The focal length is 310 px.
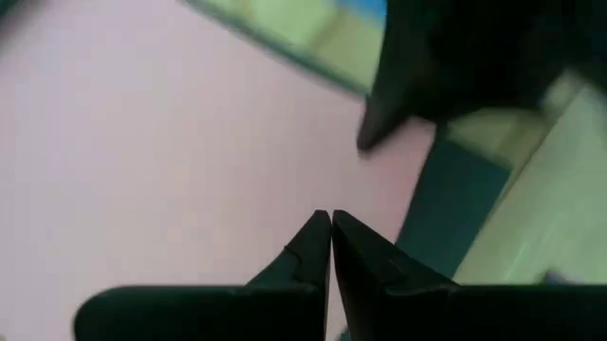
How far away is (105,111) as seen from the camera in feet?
0.694

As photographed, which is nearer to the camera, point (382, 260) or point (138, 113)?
point (382, 260)

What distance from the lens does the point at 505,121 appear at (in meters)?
0.180

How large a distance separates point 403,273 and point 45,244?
0.757 feet

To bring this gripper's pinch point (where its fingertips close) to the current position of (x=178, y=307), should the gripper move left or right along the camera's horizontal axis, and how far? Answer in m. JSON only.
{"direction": "left", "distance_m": 0.024}

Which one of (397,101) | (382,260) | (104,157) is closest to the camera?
(382,260)

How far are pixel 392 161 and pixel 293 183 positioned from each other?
6.1 centimetres

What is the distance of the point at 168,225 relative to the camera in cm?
18.9

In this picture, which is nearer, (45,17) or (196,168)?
(196,168)

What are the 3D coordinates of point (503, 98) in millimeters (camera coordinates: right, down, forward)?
(78, -29, 120)

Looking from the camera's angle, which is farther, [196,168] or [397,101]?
[196,168]

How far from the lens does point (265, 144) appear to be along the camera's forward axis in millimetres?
194

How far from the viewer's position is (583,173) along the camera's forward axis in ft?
0.556

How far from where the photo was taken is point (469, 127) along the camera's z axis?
182 mm

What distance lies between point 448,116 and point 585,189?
10.4cm

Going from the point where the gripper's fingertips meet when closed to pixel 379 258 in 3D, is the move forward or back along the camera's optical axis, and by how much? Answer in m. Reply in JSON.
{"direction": "back", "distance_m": 0.040}

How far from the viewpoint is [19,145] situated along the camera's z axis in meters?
0.212

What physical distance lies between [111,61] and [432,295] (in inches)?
10.16

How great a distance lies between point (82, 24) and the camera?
0.231 m

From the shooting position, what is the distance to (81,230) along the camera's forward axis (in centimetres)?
19.4

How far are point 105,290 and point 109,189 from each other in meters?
0.062

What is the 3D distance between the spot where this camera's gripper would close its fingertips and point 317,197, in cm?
7.4

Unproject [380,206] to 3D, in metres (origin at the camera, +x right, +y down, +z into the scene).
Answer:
(0.044, 0.019, 0.178)

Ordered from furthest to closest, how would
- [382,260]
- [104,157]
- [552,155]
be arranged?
[104,157], [552,155], [382,260]

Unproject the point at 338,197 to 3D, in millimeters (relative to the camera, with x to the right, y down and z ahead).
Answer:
(19, 14, 182)

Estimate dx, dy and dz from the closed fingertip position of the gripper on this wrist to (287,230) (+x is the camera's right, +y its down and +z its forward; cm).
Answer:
(-2.1, 1.5, 7.1)

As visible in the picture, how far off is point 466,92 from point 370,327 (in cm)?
9.6
